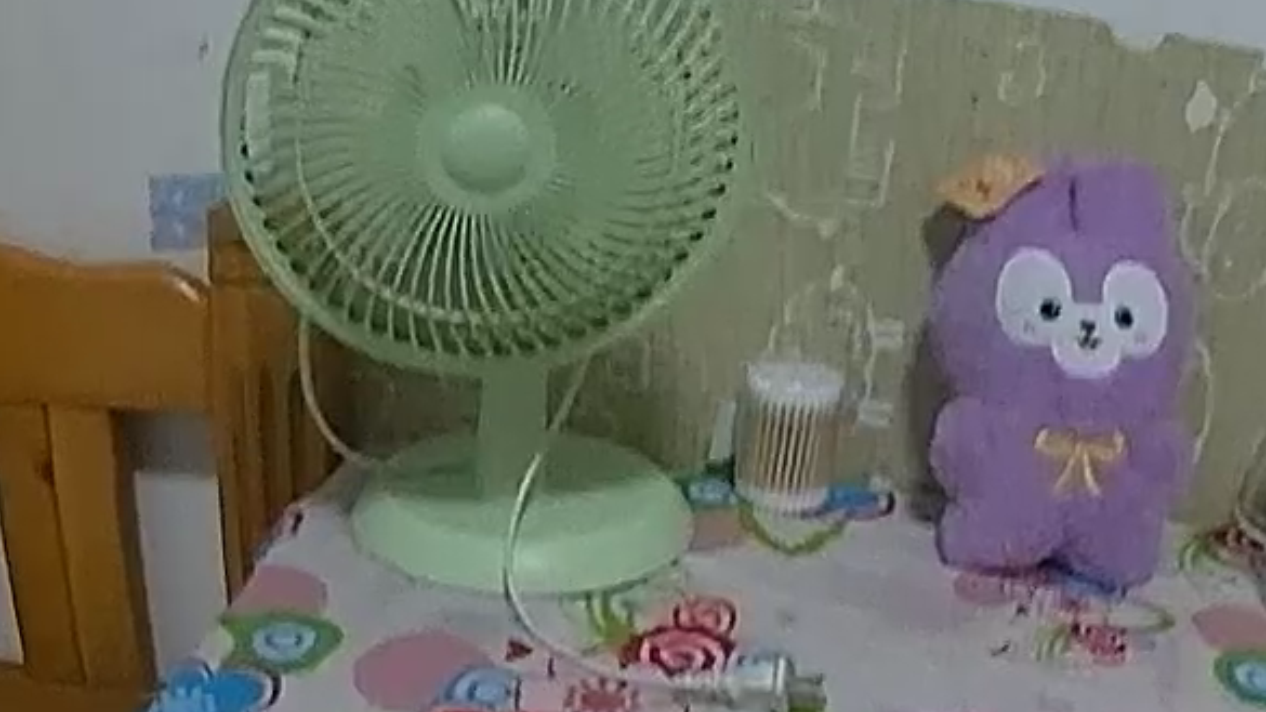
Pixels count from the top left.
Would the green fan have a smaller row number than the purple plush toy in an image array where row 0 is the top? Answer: yes
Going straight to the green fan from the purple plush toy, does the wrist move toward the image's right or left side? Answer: left
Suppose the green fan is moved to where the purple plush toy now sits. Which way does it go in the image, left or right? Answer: right
